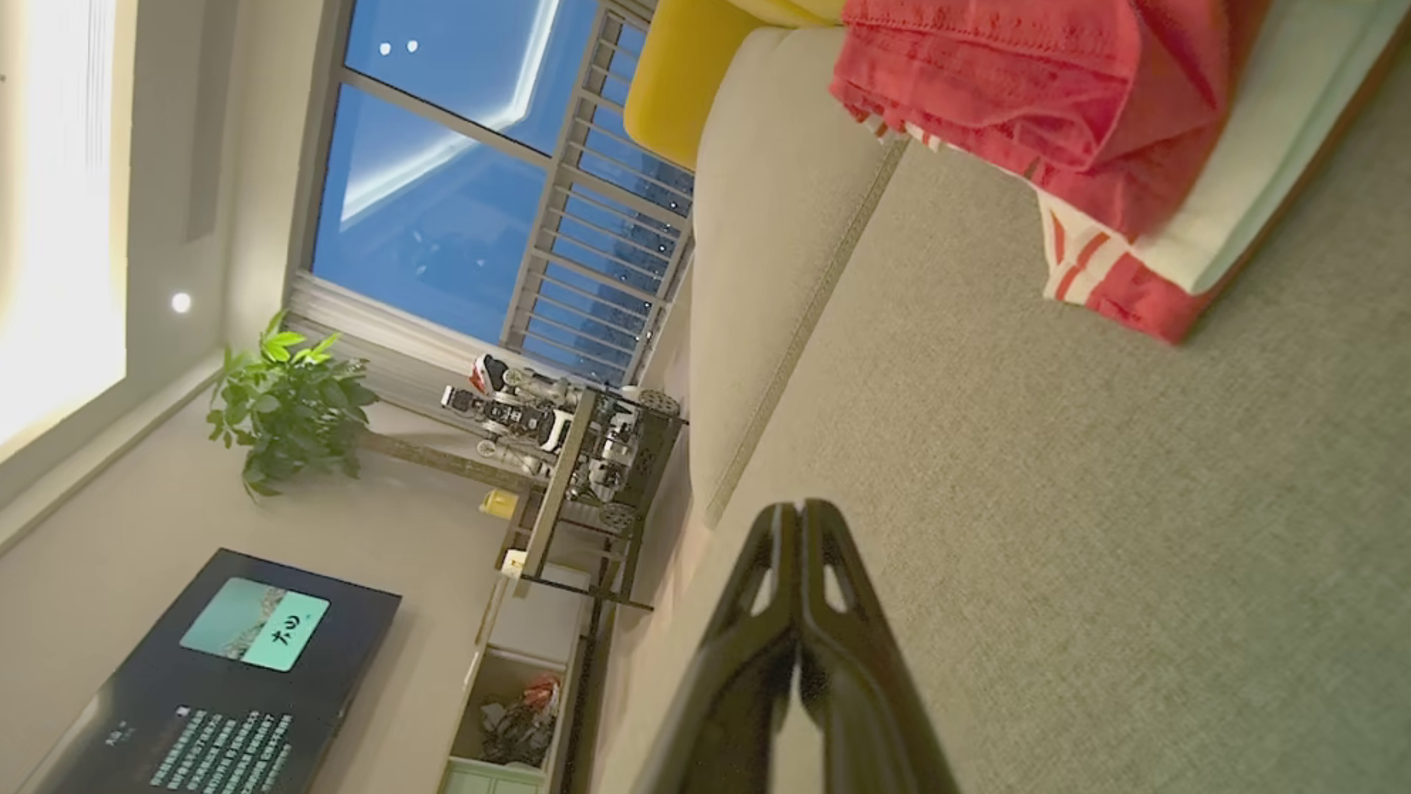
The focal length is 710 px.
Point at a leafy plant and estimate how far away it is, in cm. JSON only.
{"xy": [292, 396], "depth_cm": 339.5}
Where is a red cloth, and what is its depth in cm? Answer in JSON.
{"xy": [1044, 40], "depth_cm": 17.4}
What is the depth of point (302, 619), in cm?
272.9
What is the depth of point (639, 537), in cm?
278.5
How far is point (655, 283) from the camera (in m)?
4.004
